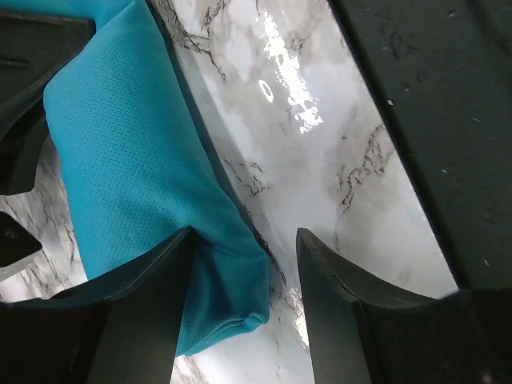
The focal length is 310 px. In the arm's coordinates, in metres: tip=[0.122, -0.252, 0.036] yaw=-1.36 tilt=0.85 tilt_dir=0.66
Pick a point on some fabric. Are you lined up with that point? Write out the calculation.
Fabric: at (141, 183)
Going straight down, the gripper lands at: (264, 226)
Offset right in the picture ≈ -0.042 m
Offset up in the picture ≈ 0.024 m
Picture right, in the arm's axes = (cos(yaw), sin(yaw)) = (cos(-1.36), sin(-1.36)) = (0.209, -0.978)
Picture up, in the arm's axes = (-sin(yaw), cos(yaw)) = (0.978, 0.209)
Move = offset right × picture right + offset up × picture up = -0.042 × (0.209, -0.978) + 0.024 × (0.978, 0.209) = (0.015, 0.046) m
New position = tip + move = (0.122, -0.252) + (0.015, 0.046) = (0.137, -0.206) m
Length of the move = √(0.015² + 0.046²) = 0.048 m
Lined up (within 0.02 m)? 0.048 ≥ 0.02, so no
